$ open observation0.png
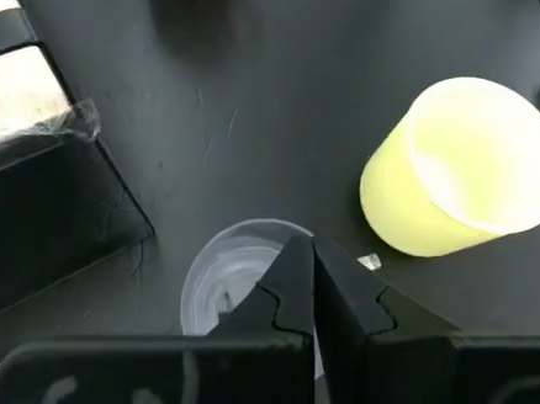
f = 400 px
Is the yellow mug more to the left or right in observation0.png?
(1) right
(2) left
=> (1) right
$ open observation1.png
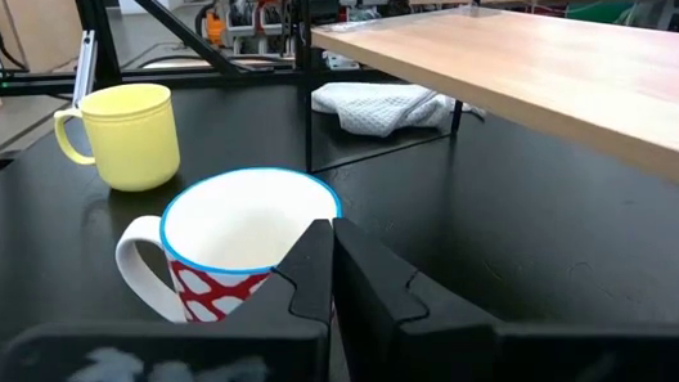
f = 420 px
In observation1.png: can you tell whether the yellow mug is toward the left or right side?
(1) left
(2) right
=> (1) left
